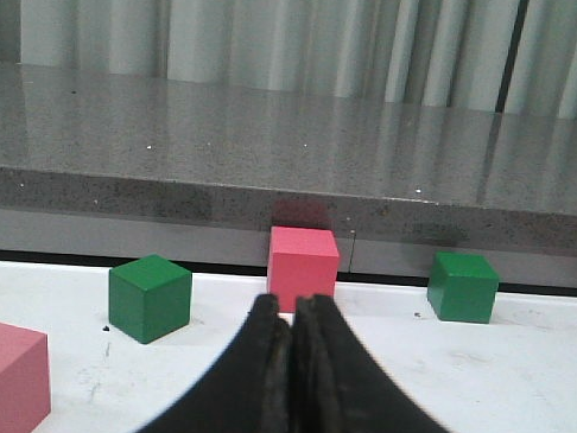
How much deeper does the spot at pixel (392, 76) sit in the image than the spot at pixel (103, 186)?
599 millimeters
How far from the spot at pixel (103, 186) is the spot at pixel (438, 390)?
351 millimeters
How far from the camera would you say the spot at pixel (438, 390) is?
450 millimeters
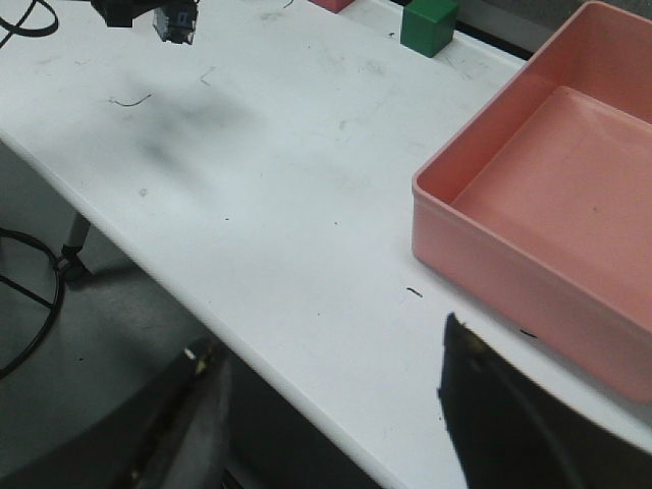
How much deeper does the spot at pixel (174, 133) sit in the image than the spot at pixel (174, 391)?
472 millimeters
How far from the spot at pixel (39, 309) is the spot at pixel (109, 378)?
285 millimeters
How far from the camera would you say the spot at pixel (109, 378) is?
1169 millimeters
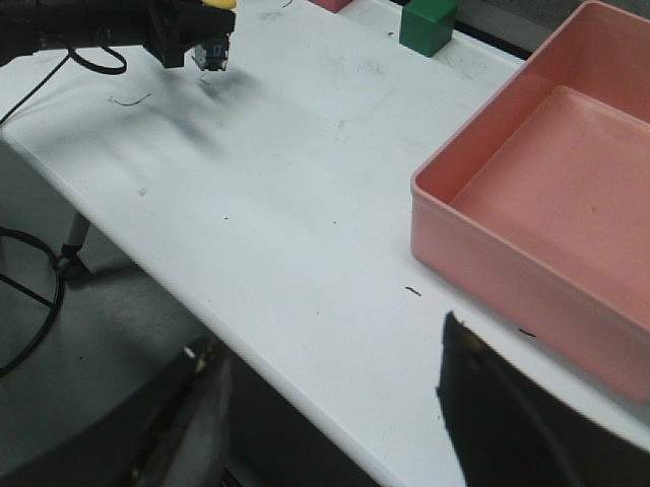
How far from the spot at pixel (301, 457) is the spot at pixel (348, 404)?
752 millimeters
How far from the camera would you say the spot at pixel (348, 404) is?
388 millimeters
